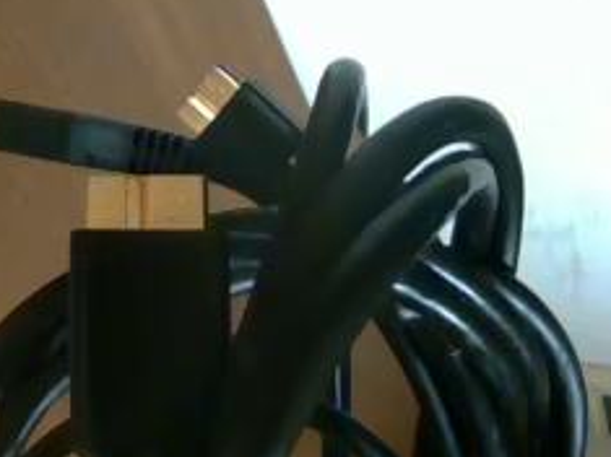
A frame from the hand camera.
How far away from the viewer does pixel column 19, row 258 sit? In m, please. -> 0.449 meters
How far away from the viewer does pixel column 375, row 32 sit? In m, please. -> 0.649 meters
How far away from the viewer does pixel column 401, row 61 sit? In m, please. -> 0.663 meters
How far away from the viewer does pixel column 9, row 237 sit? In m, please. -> 0.441 meters
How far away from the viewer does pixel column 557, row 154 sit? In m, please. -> 0.680 meters
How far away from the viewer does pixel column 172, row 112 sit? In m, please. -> 0.564 meters
